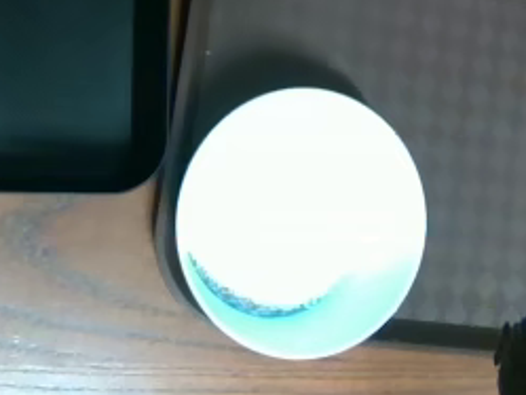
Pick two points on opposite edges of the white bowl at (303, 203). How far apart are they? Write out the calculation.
True size: about 12.3 cm
Edges: (301, 89), (301, 358)
Apparent size = 358 - 89 = 269 px
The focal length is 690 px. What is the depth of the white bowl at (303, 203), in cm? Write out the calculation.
Distance = focal length * true size / apparent size = 690 * 12.3 / 269 = 31.6 cm
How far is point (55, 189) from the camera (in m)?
0.323
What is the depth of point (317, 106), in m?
0.324
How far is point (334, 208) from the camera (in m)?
0.345
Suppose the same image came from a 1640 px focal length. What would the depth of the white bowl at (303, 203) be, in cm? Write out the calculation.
Distance = focal length * true size / apparent size = 1640 * 12.3 / 269 = 75.0 cm
